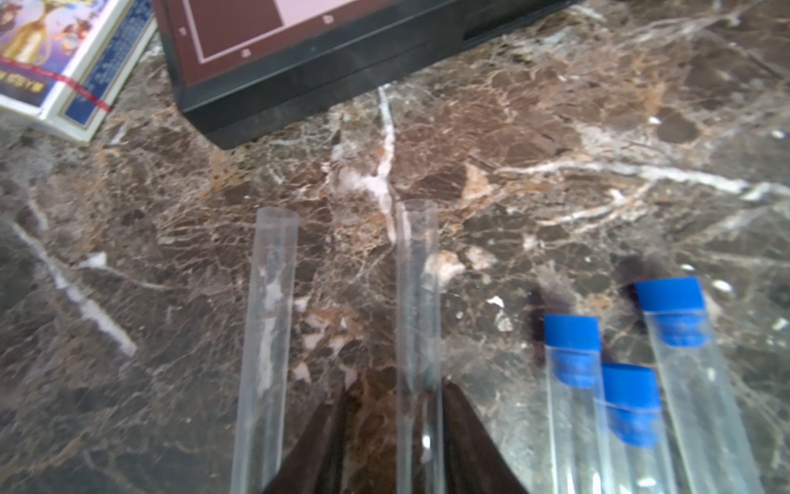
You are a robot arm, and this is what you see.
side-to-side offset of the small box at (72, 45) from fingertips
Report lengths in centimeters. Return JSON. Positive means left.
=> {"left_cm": 13.8}
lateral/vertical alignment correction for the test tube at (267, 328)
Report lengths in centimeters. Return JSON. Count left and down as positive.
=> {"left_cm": 4.5, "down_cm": -1.3}
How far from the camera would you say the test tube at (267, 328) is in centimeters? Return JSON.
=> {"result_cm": 10.4}
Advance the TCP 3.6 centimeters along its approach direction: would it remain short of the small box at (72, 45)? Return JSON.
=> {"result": true}
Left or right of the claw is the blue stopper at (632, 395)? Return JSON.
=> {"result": "right"}
